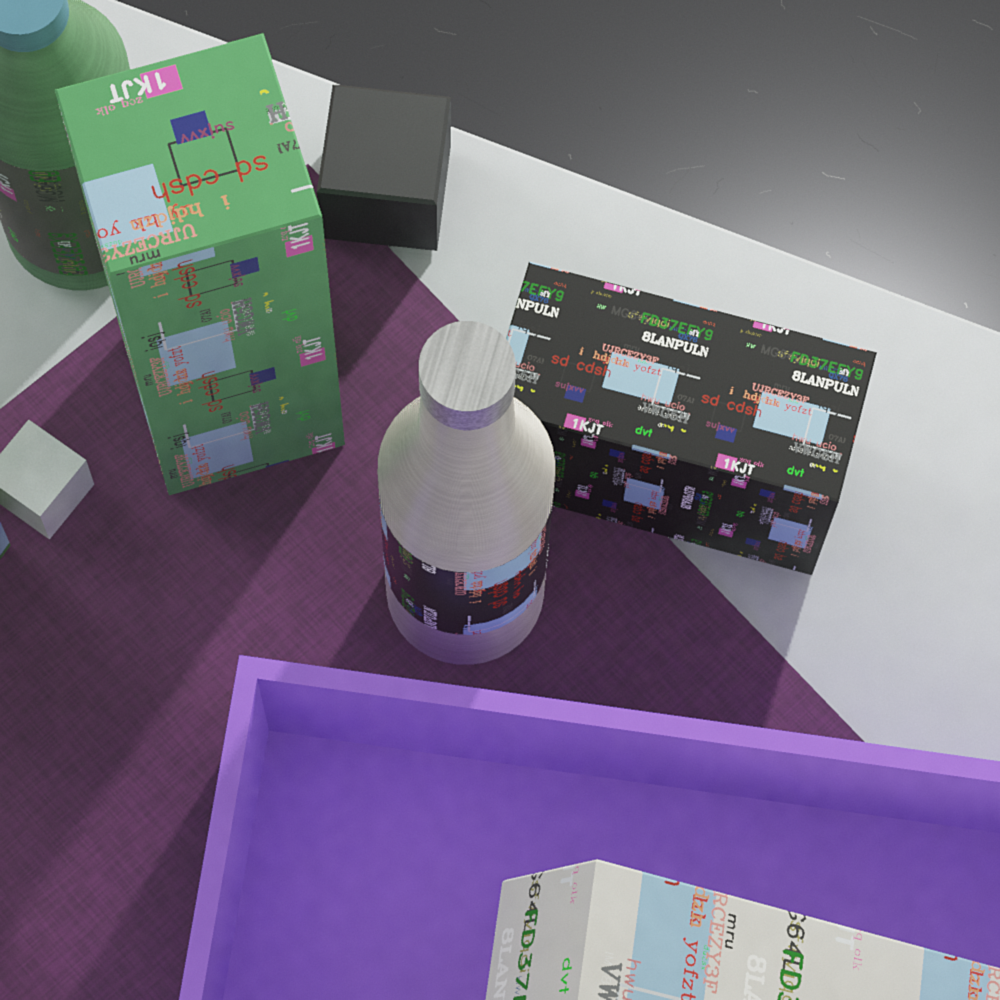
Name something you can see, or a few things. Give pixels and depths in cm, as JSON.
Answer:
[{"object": "bottle", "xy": [466, 502], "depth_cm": 99.9}, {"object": "box", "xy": [211, 258], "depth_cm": 98.0}]

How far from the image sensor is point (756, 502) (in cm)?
110.4

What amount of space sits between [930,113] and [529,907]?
3.501 ft

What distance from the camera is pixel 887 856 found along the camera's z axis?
1125 mm

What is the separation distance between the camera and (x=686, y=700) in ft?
3.761

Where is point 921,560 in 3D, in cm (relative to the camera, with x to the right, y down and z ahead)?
(16.1, 2.3, 116.8)

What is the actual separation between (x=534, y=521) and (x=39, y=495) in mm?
218

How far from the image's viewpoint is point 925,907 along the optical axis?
1.119m

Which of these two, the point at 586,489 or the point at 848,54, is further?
the point at 848,54

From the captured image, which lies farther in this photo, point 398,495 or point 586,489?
point 586,489

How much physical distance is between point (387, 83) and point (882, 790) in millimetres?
977

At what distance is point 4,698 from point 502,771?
189 millimetres

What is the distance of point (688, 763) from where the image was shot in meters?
1.096

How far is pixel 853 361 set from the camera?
1.098 m

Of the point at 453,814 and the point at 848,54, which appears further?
the point at 848,54

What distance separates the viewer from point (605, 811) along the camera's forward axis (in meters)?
1.129

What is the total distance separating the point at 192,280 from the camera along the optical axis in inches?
39.01

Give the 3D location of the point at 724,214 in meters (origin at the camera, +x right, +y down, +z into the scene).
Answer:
(0.143, -0.182, 1.945)
